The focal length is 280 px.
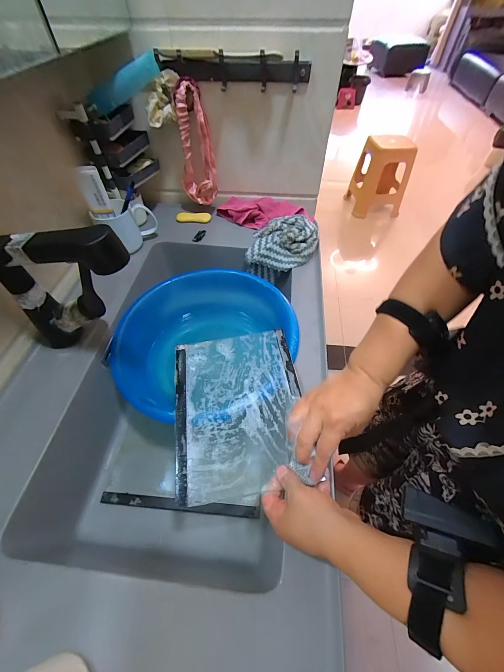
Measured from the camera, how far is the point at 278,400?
41.4 cm

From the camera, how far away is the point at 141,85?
1.774 ft

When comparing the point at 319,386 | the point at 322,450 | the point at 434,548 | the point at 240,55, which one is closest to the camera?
the point at 434,548

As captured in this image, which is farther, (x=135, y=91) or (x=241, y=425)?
(x=135, y=91)

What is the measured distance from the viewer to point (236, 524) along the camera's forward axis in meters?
0.44

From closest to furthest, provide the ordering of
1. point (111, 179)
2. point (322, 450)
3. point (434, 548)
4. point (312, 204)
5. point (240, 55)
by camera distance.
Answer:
point (434, 548)
point (322, 450)
point (240, 55)
point (111, 179)
point (312, 204)

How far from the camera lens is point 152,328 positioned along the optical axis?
597 millimetres

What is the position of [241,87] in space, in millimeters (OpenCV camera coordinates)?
(-21, -486, 550)

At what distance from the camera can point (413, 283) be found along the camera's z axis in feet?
1.07

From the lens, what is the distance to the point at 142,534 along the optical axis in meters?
0.43

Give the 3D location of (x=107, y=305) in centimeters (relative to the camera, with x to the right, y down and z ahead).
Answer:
(-28.8, -6.0, 55.9)

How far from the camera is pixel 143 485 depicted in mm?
472

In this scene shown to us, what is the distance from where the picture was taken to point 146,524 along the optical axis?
445mm

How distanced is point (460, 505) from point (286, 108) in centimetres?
70.4

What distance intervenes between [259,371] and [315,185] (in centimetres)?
51.4

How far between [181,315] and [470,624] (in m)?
0.59

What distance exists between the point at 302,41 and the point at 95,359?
65.6 cm

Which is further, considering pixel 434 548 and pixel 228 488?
pixel 228 488

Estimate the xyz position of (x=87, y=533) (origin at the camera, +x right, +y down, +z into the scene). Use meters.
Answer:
(-0.245, 0.295, 0.419)

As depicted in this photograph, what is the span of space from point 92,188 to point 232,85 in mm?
335

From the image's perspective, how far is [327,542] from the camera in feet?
0.86

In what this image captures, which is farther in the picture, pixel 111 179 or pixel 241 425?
pixel 111 179

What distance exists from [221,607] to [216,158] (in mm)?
790
